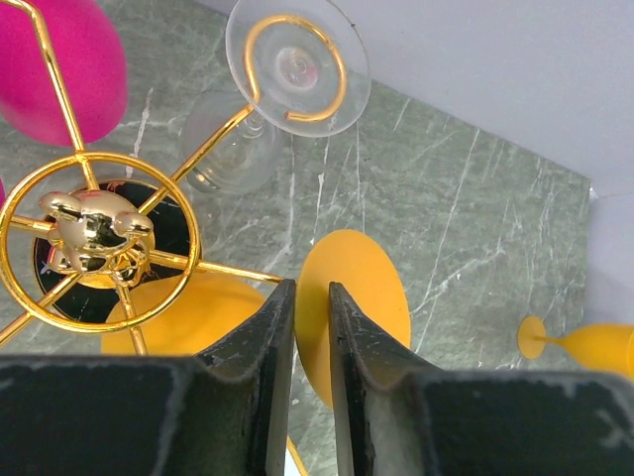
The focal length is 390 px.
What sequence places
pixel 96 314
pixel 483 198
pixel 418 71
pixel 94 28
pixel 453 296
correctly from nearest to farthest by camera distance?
pixel 94 28 < pixel 96 314 < pixel 418 71 < pixel 453 296 < pixel 483 198

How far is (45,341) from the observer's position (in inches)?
14.50

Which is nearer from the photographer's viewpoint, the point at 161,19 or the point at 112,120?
the point at 112,120

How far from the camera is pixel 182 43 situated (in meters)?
0.442

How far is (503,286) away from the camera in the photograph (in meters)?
0.650

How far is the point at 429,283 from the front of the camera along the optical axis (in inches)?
22.80

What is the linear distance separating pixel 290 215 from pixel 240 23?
33.8 cm

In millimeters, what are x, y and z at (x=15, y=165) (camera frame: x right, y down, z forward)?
(-287, -72, 366)

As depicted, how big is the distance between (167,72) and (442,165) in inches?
16.10

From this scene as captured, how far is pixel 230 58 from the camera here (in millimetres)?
154

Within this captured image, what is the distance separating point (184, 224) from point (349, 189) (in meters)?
0.224

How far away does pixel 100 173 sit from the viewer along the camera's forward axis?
0.391 m

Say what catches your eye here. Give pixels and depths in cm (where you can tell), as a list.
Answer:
- clear glass [298, 61]
- pink glass [74, 69]
- rack [94, 228]: 11.3 cm
- wine glass [362, 292]

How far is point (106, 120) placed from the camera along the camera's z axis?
256 mm

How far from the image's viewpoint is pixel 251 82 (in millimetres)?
158

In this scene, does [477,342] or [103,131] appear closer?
[103,131]

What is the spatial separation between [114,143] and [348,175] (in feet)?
0.934

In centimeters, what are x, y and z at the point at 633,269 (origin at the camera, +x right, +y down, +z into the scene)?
(60.0, 5.4, 72.4)
